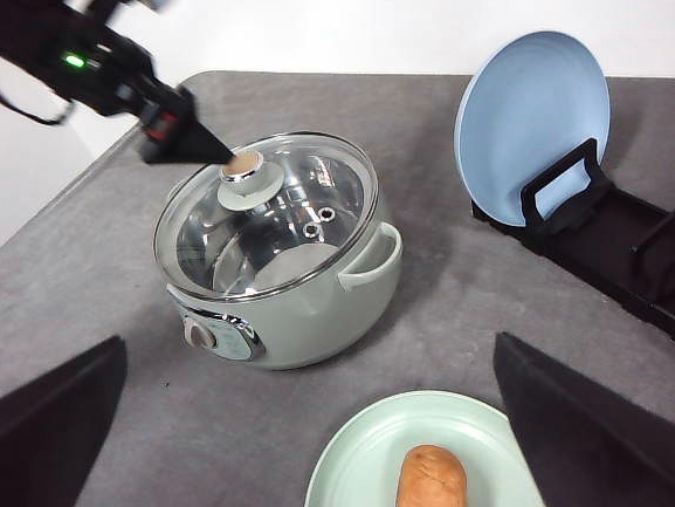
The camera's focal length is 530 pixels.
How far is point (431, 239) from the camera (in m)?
0.62
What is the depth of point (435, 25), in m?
0.82
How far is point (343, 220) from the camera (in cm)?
61.1
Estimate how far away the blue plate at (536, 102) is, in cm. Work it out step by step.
Actual size ≈ 19.5 cm
Edges: (462, 179), (598, 64)
Size in pixels = √((598 − 462)² + (179 − 64)²) = 178 px
Distance from the camera = focal length × actual size ÷ size in pixels = 530 × 19.5 ÷ 178 = 58.1 cm
